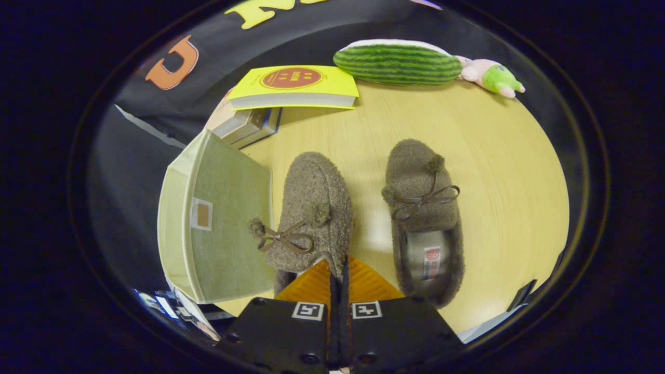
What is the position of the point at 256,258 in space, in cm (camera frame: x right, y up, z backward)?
(-12.7, -12.6, -21.8)

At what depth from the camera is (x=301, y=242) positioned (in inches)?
5.12

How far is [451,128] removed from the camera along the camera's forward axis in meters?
0.230

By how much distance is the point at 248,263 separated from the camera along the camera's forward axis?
197 mm

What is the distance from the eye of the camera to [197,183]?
15.0 cm

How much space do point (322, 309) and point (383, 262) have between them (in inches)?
6.28

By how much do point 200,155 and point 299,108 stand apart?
0.312 metres

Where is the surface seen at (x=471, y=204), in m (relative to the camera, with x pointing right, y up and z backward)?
(0.190, -0.025, -0.178)

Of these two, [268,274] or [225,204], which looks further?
[268,274]

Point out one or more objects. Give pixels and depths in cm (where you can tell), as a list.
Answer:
- yellow book (296, 85): 26.5 cm
- wooden worktop (499, 171)
- green storage box (218, 228): 16.8 cm
- watermelon plush (397, 62)

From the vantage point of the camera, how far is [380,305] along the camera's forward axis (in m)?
0.060

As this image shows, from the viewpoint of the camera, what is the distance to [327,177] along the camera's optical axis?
15.2 centimetres

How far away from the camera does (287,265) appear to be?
0.403ft

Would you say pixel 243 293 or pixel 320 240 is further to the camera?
pixel 243 293

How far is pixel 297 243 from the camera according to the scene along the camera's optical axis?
0.430 feet

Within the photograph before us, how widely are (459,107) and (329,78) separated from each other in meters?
0.297

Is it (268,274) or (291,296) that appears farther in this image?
(268,274)

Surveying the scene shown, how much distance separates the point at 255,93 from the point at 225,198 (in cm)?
23.0
